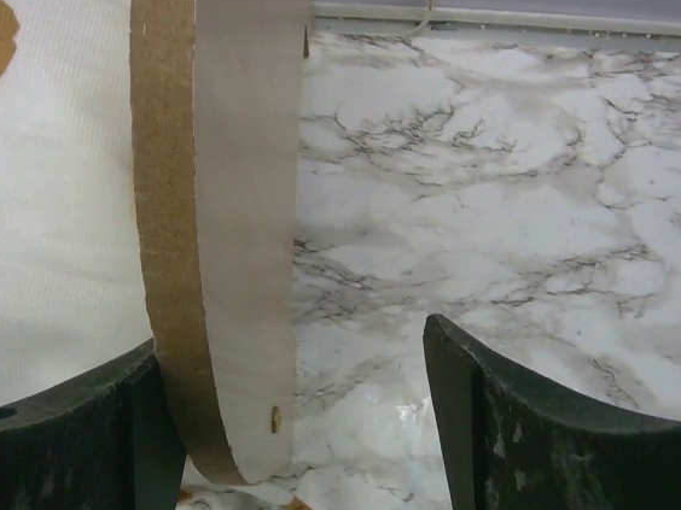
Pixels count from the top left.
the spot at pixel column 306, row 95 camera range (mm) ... 388
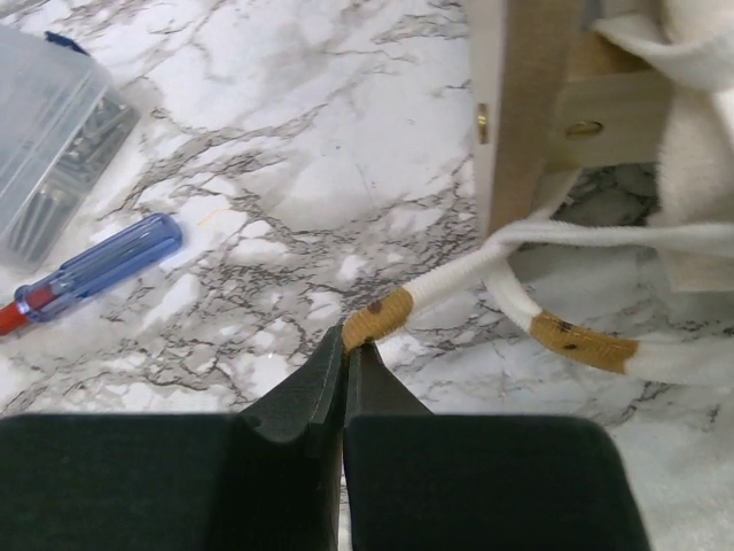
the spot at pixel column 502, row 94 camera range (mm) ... 89
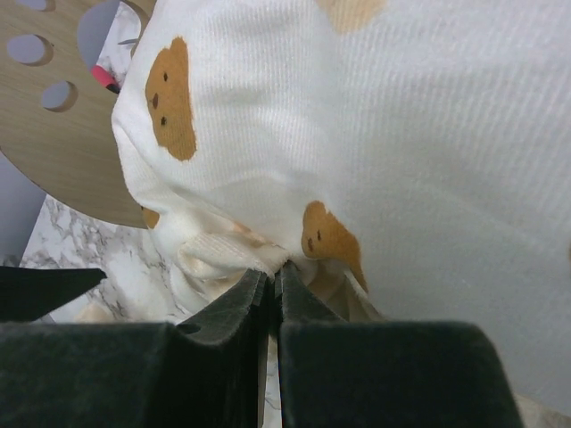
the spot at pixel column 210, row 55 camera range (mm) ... 103
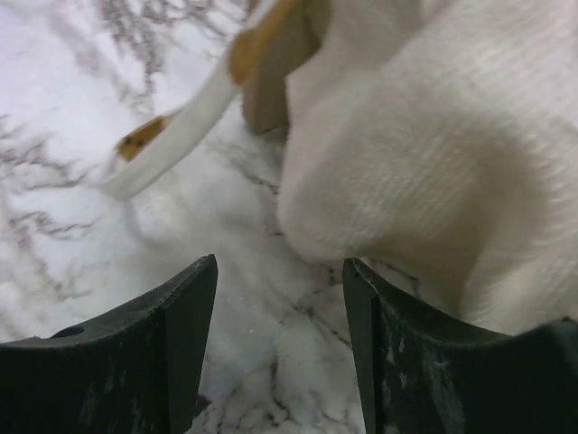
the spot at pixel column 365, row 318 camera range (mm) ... 102
